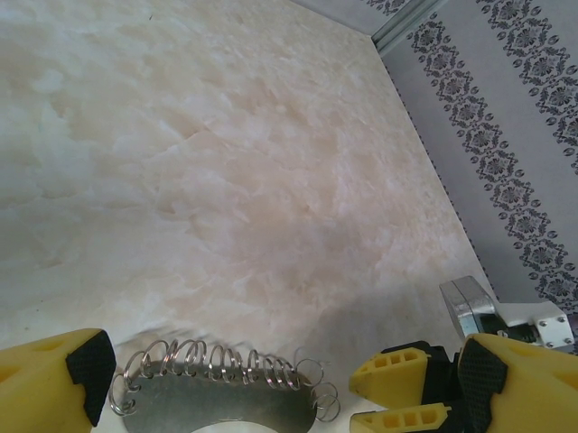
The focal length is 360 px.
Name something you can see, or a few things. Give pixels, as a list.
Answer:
- keyring (226, 406)

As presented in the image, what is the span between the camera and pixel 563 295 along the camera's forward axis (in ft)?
1.989

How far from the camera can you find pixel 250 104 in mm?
387

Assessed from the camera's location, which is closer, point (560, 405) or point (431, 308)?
point (560, 405)

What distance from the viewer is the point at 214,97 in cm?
35.5

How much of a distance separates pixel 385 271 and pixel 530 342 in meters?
0.229

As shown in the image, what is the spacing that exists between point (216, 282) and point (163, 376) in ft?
0.251

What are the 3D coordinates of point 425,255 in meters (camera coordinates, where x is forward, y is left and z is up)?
(0.501, -0.202, -0.051)

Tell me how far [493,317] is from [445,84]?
63.1cm

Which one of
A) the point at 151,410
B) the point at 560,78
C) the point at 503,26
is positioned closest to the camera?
the point at 151,410

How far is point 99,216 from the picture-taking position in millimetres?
239

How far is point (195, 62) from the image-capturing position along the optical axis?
358 mm

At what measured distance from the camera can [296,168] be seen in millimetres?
394

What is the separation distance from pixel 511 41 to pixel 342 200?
0.485 metres

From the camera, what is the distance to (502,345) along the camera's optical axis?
0.265ft

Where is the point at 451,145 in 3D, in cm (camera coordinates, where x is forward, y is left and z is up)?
(71.4, -34.0, 14.9)

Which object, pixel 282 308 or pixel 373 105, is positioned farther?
pixel 373 105

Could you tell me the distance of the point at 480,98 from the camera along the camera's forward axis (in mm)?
666
